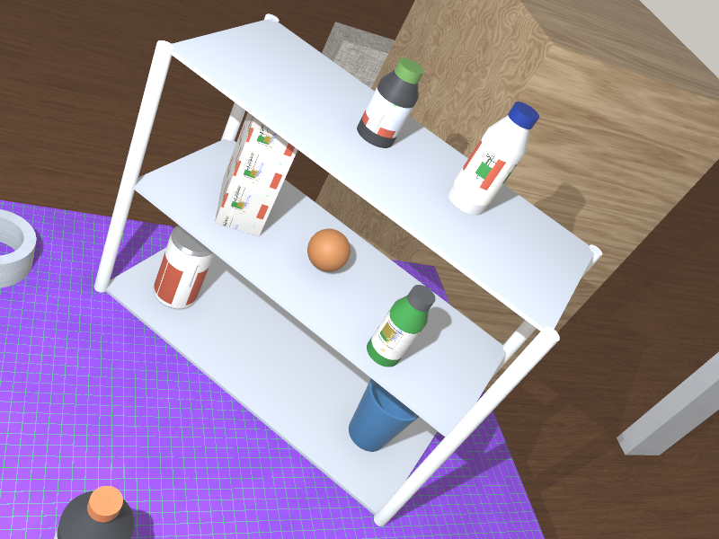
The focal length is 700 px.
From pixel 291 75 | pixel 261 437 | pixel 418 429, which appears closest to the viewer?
pixel 291 75

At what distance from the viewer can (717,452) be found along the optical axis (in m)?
2.510

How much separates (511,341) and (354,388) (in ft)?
0.862

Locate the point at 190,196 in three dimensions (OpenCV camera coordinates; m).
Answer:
(-0.224, -0.097, 0.929)

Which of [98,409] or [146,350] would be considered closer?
[98,409]

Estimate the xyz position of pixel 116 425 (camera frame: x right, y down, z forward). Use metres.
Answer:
(-0.307, 0.197, 0.887)

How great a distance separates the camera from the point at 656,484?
7.401ft

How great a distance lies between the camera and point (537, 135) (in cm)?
131.6

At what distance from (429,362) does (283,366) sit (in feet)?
0.858

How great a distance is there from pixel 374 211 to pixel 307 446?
0.815 meters

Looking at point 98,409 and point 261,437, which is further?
point 261,437

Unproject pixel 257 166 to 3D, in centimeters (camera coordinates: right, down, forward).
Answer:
(-12.4, -12.5, 85.4)

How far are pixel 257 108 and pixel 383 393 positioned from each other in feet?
1.531

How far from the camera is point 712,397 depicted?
2.108 metres

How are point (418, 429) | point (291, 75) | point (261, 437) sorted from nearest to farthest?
point (291, 75) < point (261, 437) < point (418, 429)

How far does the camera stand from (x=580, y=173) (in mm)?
1419

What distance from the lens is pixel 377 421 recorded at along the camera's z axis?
958 millimetres

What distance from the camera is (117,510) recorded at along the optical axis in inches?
25.81

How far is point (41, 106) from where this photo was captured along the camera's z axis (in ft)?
7.531

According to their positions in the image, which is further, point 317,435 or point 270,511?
point 317,435

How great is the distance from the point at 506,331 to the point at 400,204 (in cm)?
110.9

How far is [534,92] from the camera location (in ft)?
4.070

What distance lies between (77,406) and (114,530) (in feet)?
0.842
